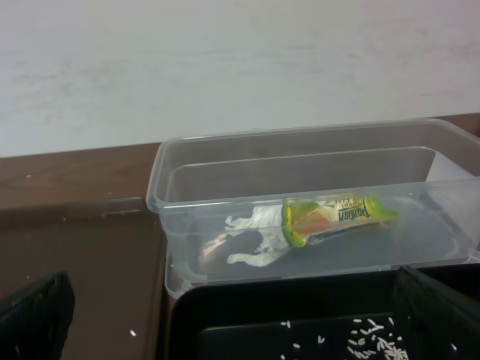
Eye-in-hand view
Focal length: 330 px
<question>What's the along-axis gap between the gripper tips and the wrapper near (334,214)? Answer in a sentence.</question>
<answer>Moving straight along its axis, the tool tip reaches the level of the wrapper near (334,214) after 6.4 in.</answer>
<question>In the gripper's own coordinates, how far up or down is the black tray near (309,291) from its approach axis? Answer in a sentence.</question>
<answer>The up/down move of the end effector in its own frame that lines it up with the black tray near (309,291) is 4.7 in down.</answer>
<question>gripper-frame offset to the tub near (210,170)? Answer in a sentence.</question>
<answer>In the end effector's own frame, reaching the tub near (210,170) takes a move of 0.8 in left, 2.8 in down and 10.4 in forward.</answer>
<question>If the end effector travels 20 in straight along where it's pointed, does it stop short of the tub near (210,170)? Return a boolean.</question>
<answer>False</answer>
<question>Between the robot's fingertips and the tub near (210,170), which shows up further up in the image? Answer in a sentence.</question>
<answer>In the image, the tub near (210,170) appears further up.</answer>
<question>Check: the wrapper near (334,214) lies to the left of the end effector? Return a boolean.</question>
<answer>False</answer>
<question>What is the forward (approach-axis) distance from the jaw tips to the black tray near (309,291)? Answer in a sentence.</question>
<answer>Counting only the direction the gripper points, the black tray near (309,291) is ahead of the jaw tips by 5.1 in.</answer>
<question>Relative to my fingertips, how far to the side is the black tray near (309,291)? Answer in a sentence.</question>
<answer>I need to move sideways to line up with the black tray near (309,291), and the move is 2.6 in right.</answer>
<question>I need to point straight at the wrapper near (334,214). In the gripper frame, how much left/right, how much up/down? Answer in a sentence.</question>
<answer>In the gripper's frame, pointing the fingers straight at the wrapper near (334,214) calls for a shift of 3.5 in right and 2.7 in down.</answer>
